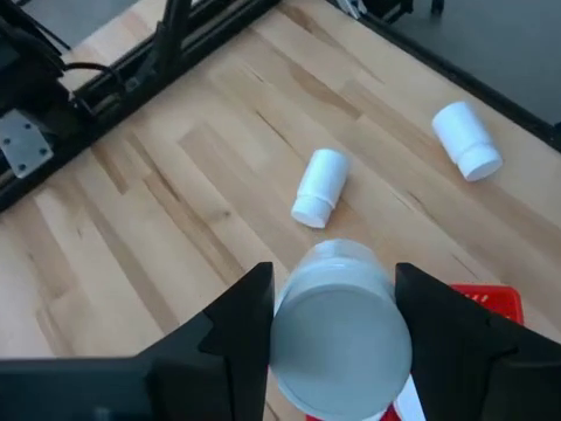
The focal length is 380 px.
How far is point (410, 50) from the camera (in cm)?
44.5
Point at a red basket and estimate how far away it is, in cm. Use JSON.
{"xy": [498, 297], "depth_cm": 27.7}
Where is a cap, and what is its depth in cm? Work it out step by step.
Location: (311, 209)
Endpoints: (293, 204), (328, 218)
Span in pixels = sqrt((328 - 293)^2 + (218 - 204)^2) = 38 px
Real span ≈ 3.5 cm
Depth = focal length * real span / span in pixels = 380 * 3.5 / 38 = 35.0 cm
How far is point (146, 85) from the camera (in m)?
0.471
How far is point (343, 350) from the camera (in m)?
0.087
